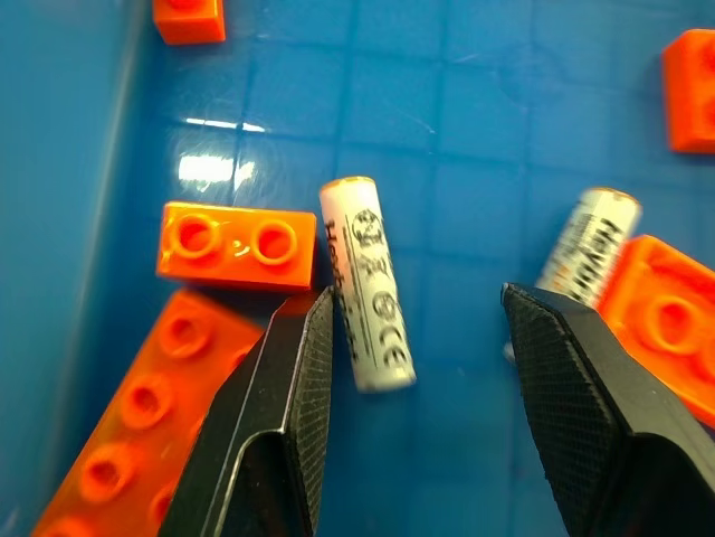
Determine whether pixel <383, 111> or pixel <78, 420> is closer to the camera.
Pixel <78, 420> is the nearer one.
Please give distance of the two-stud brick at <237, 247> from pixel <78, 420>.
~5.6 cm
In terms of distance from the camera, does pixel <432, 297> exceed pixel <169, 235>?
yes
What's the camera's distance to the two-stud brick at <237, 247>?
Somewhere near 9.4 cm.
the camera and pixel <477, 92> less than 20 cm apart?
yes
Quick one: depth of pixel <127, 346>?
About 10.5 cm.
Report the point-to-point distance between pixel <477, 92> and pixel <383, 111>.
Straight line: 2.9 cm.
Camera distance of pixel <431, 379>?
Approximately 11.2 cm.
